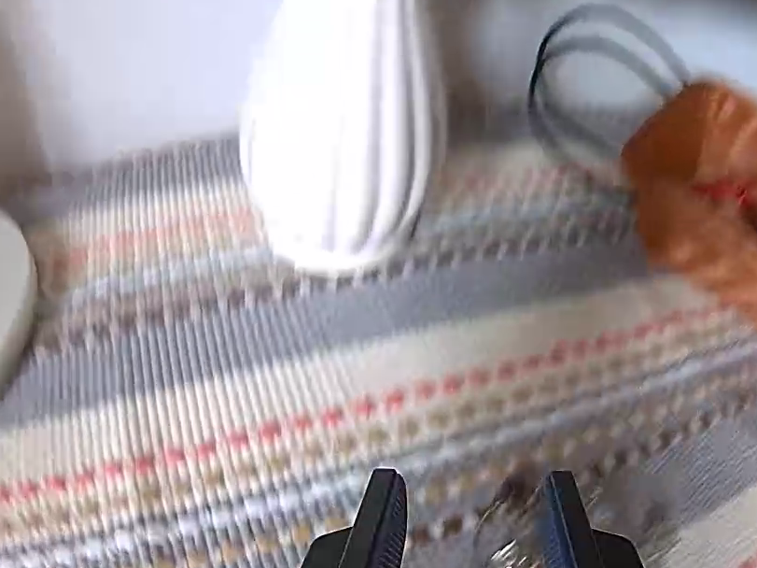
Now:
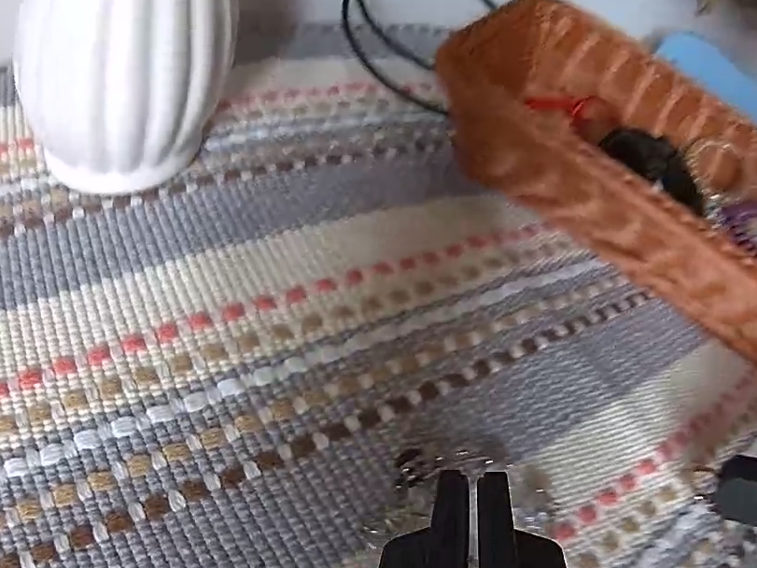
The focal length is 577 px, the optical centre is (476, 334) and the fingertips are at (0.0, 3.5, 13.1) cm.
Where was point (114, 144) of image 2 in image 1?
[339, 228]
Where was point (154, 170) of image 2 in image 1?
[376, 252]
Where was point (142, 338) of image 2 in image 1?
[372, 403]
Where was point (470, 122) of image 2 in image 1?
[651, 209]
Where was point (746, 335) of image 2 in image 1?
out of view
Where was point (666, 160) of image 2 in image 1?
out of view
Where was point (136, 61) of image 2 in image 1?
[362, 160]
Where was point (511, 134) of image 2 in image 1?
[688, 220]
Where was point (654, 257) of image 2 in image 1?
out of view
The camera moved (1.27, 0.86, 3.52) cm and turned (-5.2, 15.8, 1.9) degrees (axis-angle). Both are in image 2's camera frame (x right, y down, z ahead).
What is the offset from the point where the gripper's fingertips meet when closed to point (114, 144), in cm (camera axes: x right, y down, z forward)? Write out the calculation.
In image 1: (339, 228)
Lens distortion: too large to triangulate
Depth: about 17.3 cm
Right of the camera: about -13.3 cm
Down from the camera: about -7.0 cm
Offset = (right, down, depth) - fingertips = (-13.3, -7.0, 17.3) - (0.0, 3.5, 13.1) = (-13.3, -10.5, 4.2) cm
Would closing now pinch that exact spot? no
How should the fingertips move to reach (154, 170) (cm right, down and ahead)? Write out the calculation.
In image 1: (376, 252)
Lens distortion: too large to triangulate
Depth: about 20.2 cm
Right of the camera: about -13.1 cm
Down from the camera: about -6.7 cm
Offset = (right, down, depth) - fingertips = (-13.1, -6.7, 20.2) - (0.0, 3.5, 13.1) = (-13.1, -10.2, 7.1) cm
Would closing now pinch that exact spot? no
